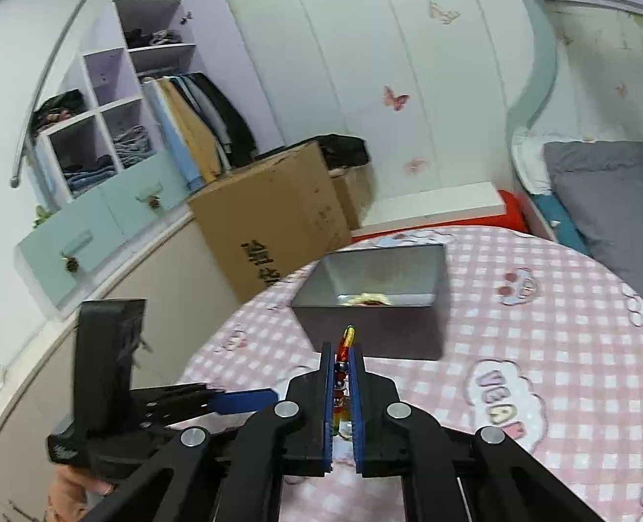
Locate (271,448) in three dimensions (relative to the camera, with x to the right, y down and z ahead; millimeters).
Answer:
(-13, 45, 62)

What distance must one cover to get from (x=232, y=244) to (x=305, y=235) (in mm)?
299

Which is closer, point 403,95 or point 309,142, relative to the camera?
point 309,142

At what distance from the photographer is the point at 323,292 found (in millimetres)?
346

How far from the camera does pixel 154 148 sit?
109.3 centimetres

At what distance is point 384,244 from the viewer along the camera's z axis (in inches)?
17.95

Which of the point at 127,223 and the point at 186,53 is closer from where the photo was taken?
the point at 127,223

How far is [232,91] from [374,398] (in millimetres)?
1640

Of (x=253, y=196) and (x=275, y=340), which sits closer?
(x=275, y=340)

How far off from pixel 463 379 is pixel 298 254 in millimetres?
823

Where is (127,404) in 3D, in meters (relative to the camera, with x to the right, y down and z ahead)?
(-0.128, 0.090, 0.150)

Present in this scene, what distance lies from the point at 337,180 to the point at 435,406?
1.10m

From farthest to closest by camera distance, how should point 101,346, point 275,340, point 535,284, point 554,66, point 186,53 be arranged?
1. point 186,53
2. point 554,66
3. point 275,340
4. point 535,284
5. point 101,346

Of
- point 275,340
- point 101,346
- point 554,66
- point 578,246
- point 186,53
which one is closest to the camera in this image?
point 101,346

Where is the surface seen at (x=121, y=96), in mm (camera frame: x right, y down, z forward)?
(-901, -742, 979)

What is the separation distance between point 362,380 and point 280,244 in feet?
3.05

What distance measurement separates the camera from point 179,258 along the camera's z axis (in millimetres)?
1021

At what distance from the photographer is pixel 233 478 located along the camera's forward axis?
5.1cm

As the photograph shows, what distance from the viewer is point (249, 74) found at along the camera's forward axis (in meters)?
1.30

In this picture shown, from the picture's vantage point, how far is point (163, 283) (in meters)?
0.95

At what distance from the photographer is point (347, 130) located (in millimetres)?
1394

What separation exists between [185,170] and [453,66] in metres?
1.24

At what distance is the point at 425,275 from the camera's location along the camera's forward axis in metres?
0.31
